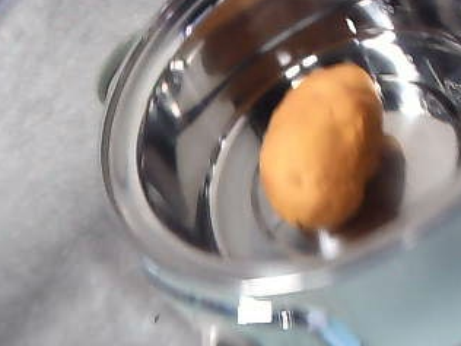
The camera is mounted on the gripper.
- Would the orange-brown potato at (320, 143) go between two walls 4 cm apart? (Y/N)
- N.
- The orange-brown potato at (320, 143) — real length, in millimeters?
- Around 93 mm.
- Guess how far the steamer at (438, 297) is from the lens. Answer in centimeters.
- Around 29.2 cm.
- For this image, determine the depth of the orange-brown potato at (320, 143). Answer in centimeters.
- Around 34.4 cm.
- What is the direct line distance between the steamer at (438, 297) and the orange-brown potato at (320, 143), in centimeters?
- Around 10.3 cm.
